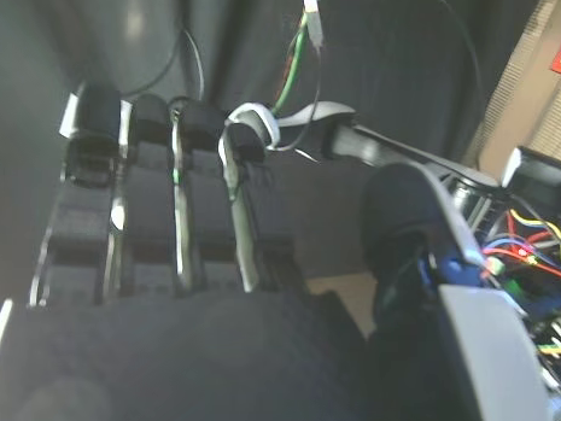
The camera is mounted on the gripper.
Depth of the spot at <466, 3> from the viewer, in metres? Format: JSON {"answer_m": 0.922}
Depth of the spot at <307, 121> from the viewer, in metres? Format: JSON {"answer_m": 0.565}
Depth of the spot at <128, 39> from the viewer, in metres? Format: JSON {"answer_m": 0.730}
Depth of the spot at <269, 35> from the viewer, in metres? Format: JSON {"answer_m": 0.824}
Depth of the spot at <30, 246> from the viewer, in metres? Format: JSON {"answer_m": 0.827}
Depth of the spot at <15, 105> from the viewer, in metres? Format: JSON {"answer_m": 0.710}
